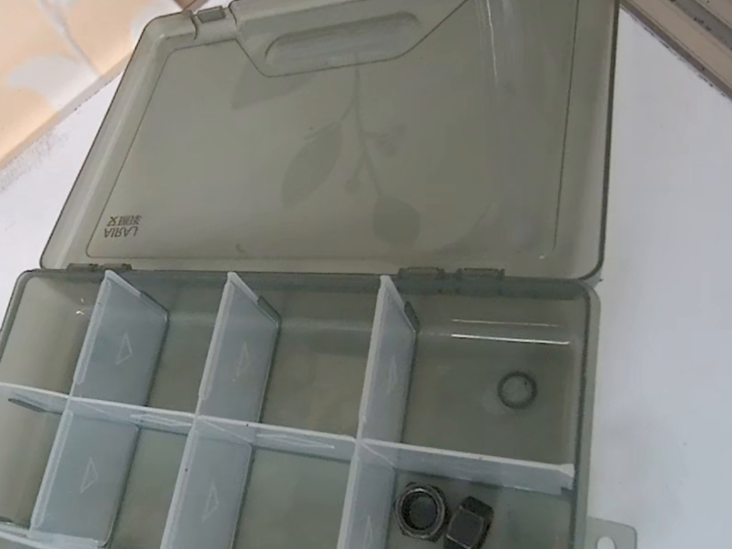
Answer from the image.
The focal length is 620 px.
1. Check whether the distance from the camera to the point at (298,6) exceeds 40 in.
No.
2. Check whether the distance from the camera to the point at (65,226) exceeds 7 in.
Yes.
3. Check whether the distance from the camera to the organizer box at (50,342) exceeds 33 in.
No.
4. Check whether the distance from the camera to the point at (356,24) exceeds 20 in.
No.
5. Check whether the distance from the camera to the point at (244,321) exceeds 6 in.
Yes.
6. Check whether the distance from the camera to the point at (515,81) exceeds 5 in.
Yes.
